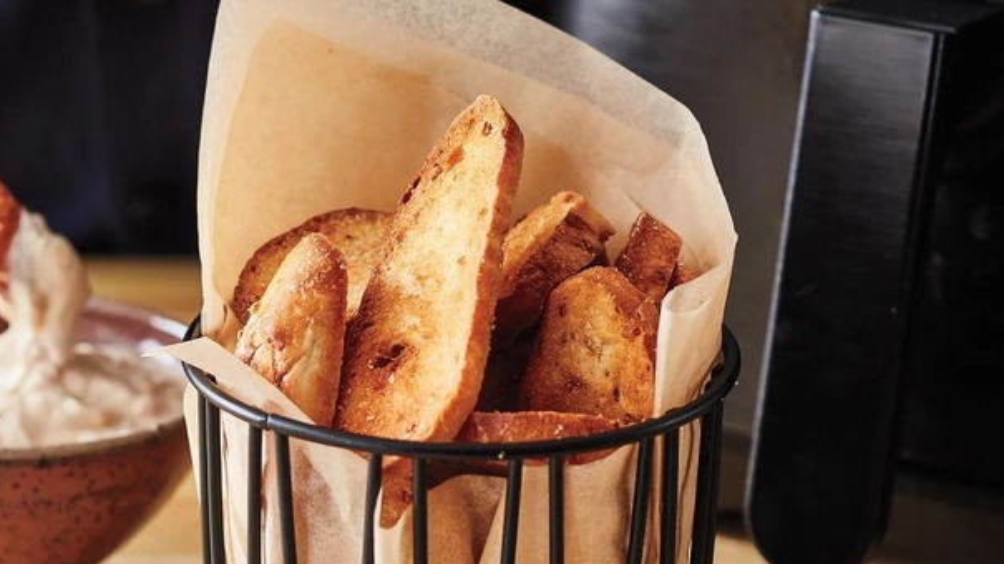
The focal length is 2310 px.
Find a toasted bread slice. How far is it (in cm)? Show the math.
Position in the image: (435, 286)
Edge pixels: (389, 435), (495, 100)
Size in pixels = sqrt((495 - 389)^2 + (435 - 100)^2) = 351 px
Actual size ≈ 8.2 cm
Distance = focal length * actual size / size in pixels = 2310 * 8.2 / 351 = 54.0 cm
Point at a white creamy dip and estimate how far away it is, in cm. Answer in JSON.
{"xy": [10, 372], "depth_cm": 70.0}
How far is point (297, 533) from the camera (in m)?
0.53
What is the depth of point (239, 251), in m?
0.59
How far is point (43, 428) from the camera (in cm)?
67.9
